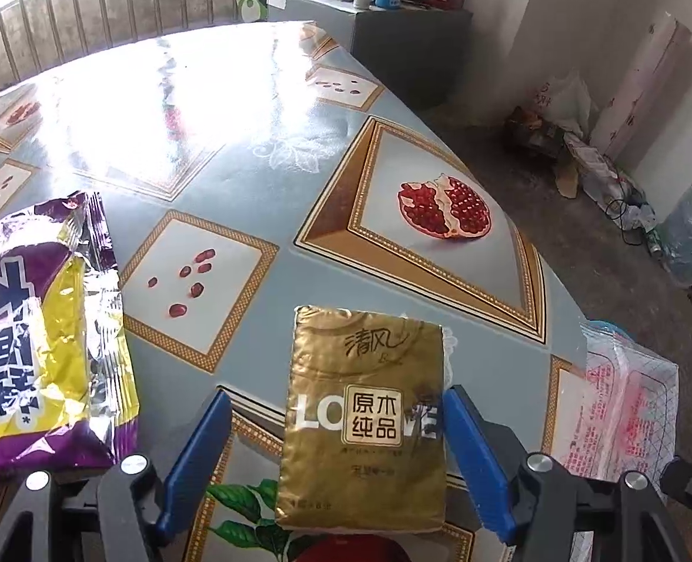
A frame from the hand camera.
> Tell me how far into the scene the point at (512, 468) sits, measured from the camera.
2.8 inches
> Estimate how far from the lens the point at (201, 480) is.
3.1 inches
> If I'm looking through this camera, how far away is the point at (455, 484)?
4.6 inches
